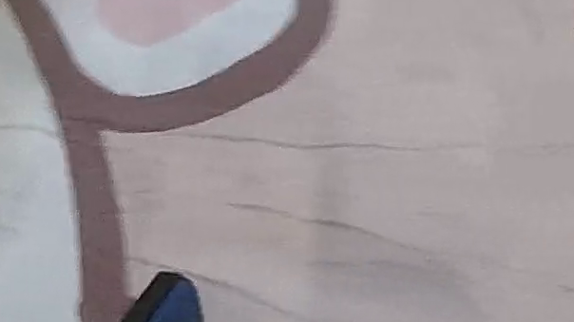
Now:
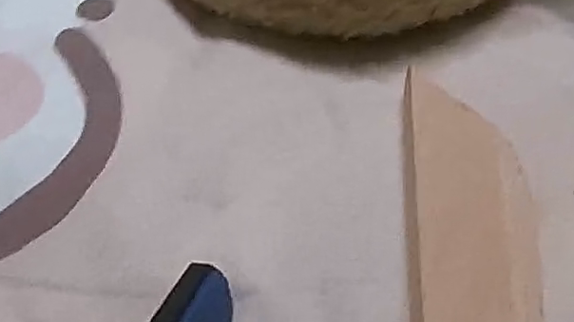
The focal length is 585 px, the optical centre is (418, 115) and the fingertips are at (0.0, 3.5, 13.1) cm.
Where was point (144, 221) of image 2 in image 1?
[368, 91]
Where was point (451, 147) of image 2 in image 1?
out of view
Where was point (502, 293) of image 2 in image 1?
out of view
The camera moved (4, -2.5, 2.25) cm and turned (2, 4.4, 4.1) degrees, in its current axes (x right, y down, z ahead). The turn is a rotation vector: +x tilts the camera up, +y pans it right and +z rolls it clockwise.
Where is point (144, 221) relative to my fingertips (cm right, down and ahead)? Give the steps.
Same point in image 1: (368, 91)
Lens distortion: too large to triangulate
Depth by eye ≈ 12.5 cm
Right of the camera ≈ -6.4 cm
Down from the camera ≈ 2.5 cm
From the fingertips = (right, down, depth) - fingertips = (-6.4, 2.5, 12.5) - (0.0, 3.5, 13.1) = (-6.4, -1.0, -0.6) cm
Between the fingers? no
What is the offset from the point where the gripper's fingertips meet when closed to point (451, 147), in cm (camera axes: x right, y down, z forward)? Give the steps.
Same point in image 1: out of view, so can't triangulate
Depth by eye ≈ 13.7 cm
Right of the camera = (x - centre x) · depth / focal length = (451 - 418) · 13.7 / 585 = 0.8 cm
Down from the camera = (y - centre y) · depth / focal length = (147 - 115) · 13.7 / 585 = 0.7 cm
From the fingertips = (right, down, depth) - fingertips = (0.8, 0.7, 13.7) - (0.0, 3.5, 13.1) = (0.8, -2.8, 0.6) cm
Between the fingers? no
